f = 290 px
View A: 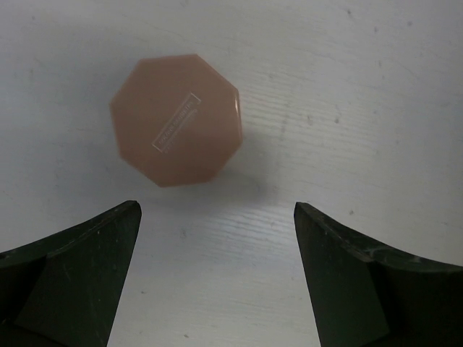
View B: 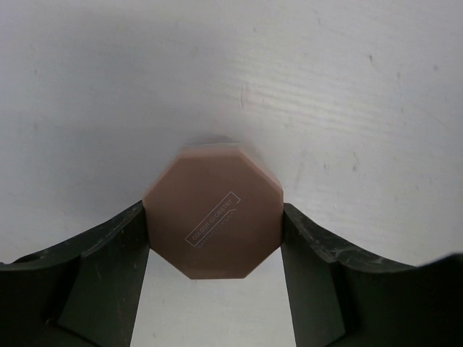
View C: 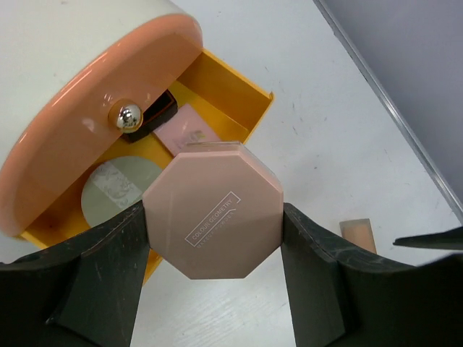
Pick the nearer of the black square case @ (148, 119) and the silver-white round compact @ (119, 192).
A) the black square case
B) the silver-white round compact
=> B
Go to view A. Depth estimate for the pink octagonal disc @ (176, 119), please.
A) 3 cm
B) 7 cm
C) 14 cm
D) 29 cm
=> C
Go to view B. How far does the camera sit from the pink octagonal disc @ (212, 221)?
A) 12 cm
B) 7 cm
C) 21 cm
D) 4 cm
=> A
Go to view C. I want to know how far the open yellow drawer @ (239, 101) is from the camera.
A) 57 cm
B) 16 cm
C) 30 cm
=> C
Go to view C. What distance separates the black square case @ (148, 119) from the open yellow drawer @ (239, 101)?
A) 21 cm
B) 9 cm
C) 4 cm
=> B
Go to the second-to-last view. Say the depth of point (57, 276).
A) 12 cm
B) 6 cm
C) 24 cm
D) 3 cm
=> B
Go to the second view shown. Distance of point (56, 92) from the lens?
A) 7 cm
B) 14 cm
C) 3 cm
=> B
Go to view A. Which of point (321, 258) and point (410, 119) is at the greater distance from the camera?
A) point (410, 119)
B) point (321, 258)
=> A
